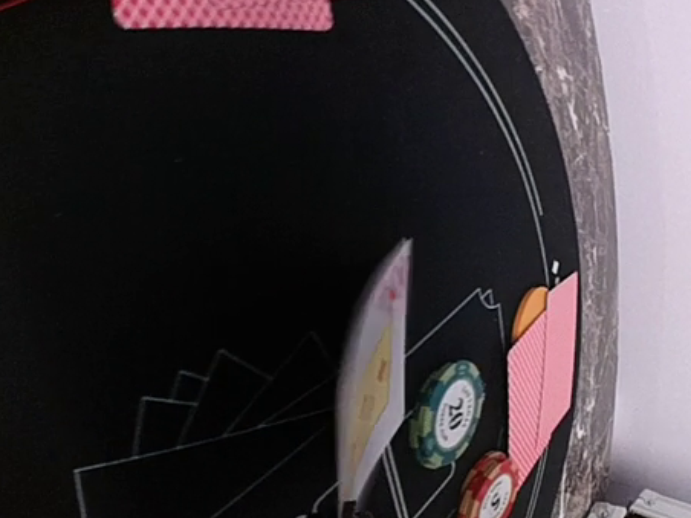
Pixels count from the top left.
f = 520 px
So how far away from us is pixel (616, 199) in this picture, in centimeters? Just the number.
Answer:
39.0
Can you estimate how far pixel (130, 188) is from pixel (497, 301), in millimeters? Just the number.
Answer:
162
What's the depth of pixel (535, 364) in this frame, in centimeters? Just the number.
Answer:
23.9
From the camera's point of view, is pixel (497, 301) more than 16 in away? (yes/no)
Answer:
No
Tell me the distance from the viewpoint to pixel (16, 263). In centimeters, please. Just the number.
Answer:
8.1
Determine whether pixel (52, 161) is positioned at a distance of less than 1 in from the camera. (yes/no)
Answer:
No
